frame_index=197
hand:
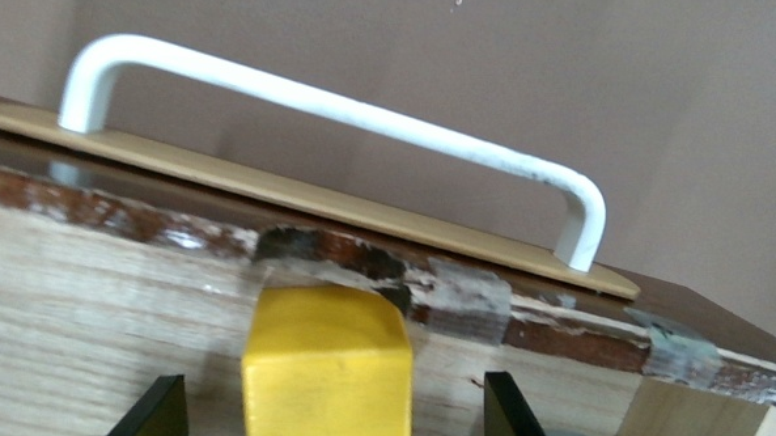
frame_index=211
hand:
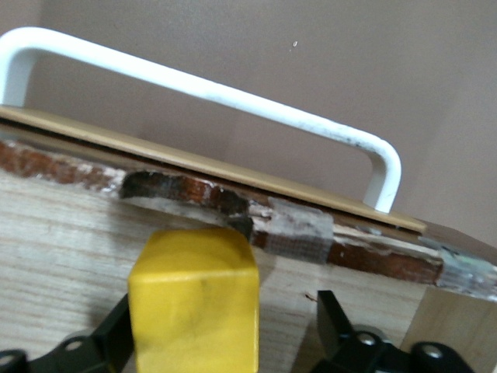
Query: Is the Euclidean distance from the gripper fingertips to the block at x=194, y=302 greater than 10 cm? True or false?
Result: False.
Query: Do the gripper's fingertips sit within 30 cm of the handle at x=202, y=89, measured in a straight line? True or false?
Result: True.
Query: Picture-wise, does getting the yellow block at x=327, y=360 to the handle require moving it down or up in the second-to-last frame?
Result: Up.
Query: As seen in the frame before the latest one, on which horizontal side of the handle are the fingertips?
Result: Right.
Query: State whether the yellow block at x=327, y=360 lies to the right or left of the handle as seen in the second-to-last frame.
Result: Right.
